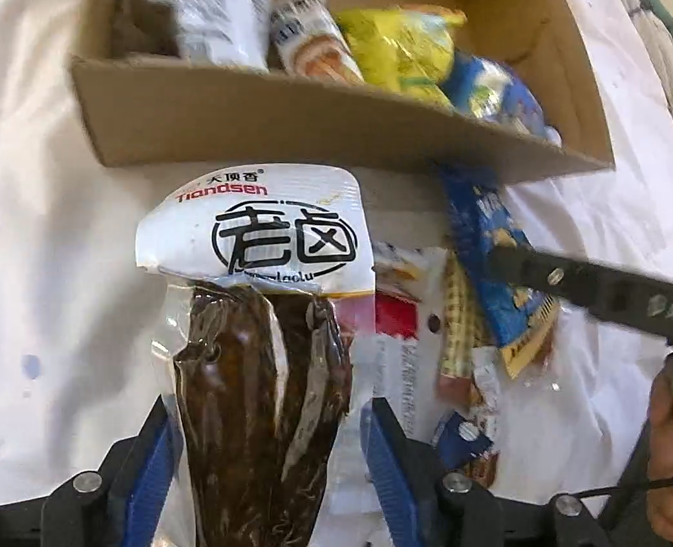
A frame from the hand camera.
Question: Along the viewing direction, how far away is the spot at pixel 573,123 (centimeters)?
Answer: 23.0

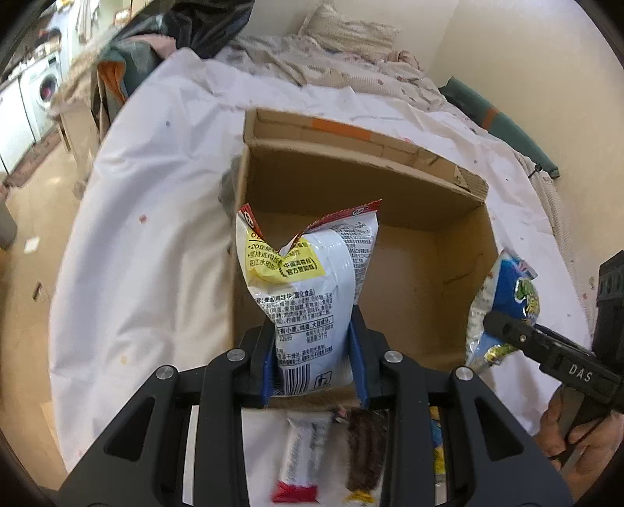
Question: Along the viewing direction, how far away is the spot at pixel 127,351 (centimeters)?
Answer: 16.9

